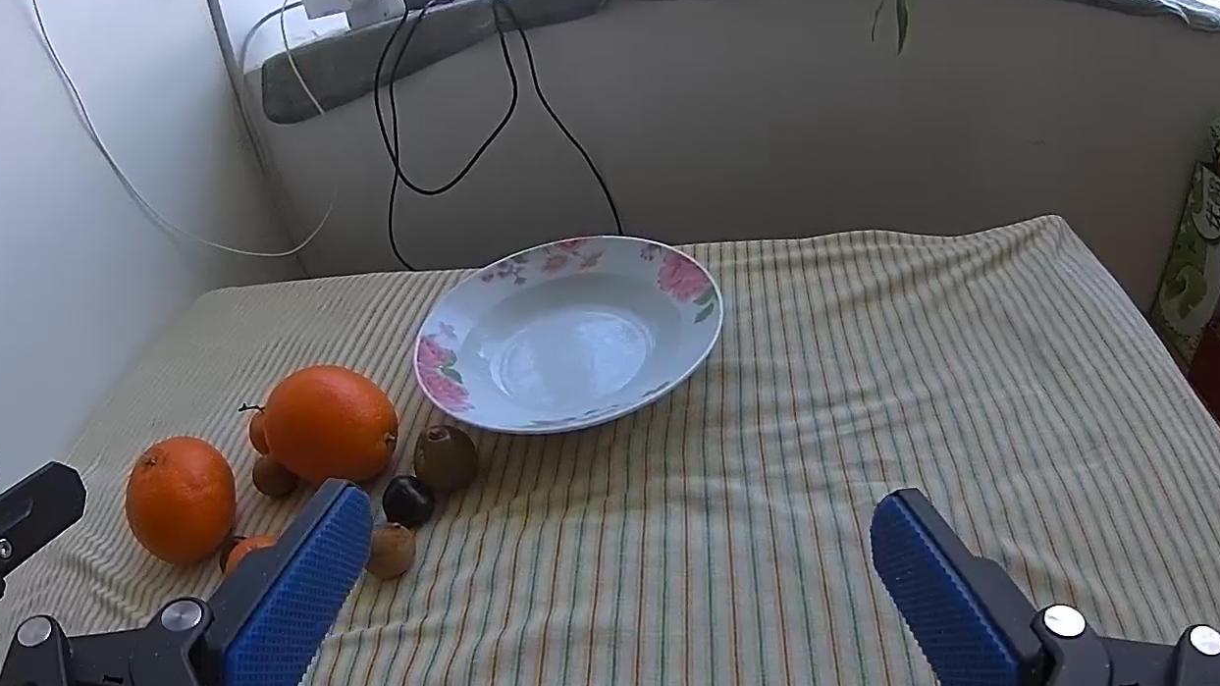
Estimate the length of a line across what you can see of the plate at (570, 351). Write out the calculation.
True size ~ 17.6 cm
Edges: (418, 384), (718, 287)
Size in pixels = sqrt((718 - 418)**2 + (384 - 287)**2) = 315 px
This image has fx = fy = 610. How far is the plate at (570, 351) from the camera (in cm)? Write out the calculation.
Distance from the camera = focal length * true size / size in pixels = 610 * 17.6 / 315 = 34.1 cm
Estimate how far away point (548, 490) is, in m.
0.279
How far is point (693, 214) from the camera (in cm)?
63.0
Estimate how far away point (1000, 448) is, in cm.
24.8
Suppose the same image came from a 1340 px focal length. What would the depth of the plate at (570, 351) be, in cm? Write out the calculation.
Distance from the camera = focal length * true size / size in pixels = 1340 * 17.6 / 315 = 74.9 cm
